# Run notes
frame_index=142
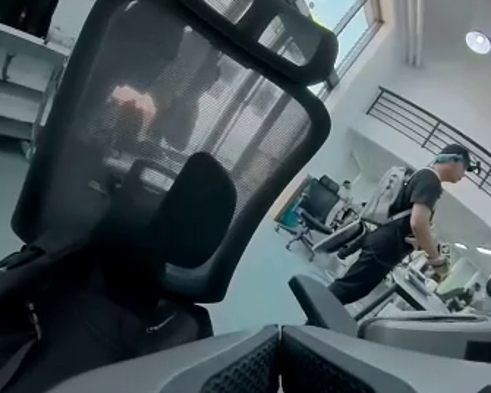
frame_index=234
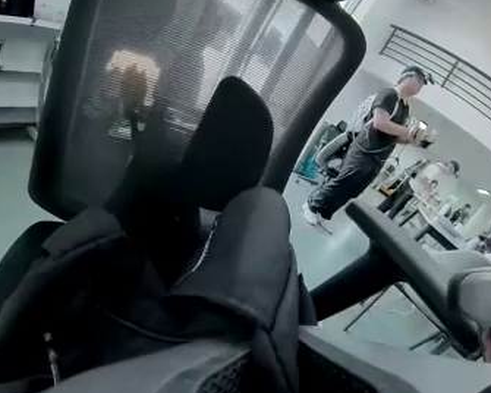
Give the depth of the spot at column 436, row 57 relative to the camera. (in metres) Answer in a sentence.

It's roughly 3.30 m from the lens.

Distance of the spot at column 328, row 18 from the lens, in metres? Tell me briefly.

Depth: 0.36 m.

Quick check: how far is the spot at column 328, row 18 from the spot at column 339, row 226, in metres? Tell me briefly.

Estimated: 2.32 m.

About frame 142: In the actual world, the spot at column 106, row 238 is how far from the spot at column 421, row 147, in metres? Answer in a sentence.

It comes to 5.57 m.

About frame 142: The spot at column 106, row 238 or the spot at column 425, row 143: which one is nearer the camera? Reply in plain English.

The spot at column 106, row 238, by the look of it.

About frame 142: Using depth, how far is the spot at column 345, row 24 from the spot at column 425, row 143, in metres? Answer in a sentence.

My estimate is 3.03 m.

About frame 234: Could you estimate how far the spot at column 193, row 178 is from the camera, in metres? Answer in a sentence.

It's 0.39 m away.

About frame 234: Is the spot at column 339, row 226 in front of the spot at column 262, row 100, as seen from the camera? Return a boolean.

false

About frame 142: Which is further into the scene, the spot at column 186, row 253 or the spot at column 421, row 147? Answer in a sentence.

The more distant is the spot at column 421, row 147.

